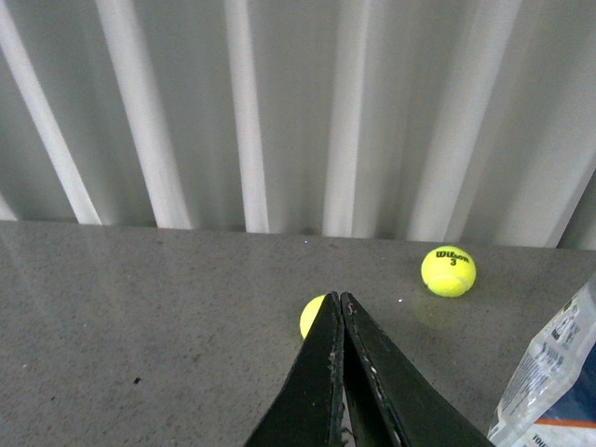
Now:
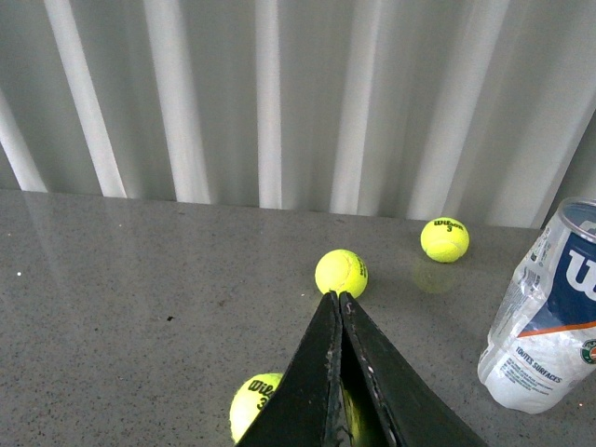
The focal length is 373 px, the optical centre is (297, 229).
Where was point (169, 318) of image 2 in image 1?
[136, 381]
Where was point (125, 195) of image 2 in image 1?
[99, 221]
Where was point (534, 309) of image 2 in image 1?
[555, 394]
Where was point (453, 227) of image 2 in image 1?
[458, 260]
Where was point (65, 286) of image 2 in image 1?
[24, 341]
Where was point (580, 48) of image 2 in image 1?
out of view
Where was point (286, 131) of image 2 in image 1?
[268, 153]
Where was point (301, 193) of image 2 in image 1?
[289, 216]
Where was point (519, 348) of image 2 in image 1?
[536, 437]
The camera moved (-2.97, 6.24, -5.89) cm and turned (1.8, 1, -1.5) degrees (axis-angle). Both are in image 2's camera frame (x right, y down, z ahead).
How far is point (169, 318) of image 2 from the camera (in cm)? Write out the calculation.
Same point in image 1: (136, 381)
Lens distortion: small
With the camera's turn undone = (136, 381) rotated by (-1.8, -1, 1.5) degrees = (122, 392)
Disparity in y = 392 - 318 = 74 px
Pixels from centre = 392 - 229 = 163 px
Depth = (focal length × move down - pixels from centre × move ahead) / disparity = (373 × 6.24 - 163 × (-5.89)) / 74 = (2327.52 - (-960.07)) / 74 = 3287.59 / 74 = 44.4 cm
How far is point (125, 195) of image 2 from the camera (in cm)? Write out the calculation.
Same point in image 1: (99, 221)
Lens distortion: small
With the camera's turn undone = (99, 221) rotated by (-1.8, -1, 1.5) degrees = (91, 227)
Disparity in x = 91 - 125 = -34 px
Pixels from centre = 91 - 297 = -206 px
Depth = (focal length × move right - pixels from centre × move ahead) / disparity = (373 × (-2.97) - (-206) × (-5.89)) / (-34) = (-1107.81 - 1213.34) / (-34) = -2321.15 / (-34) = 68.3 cm
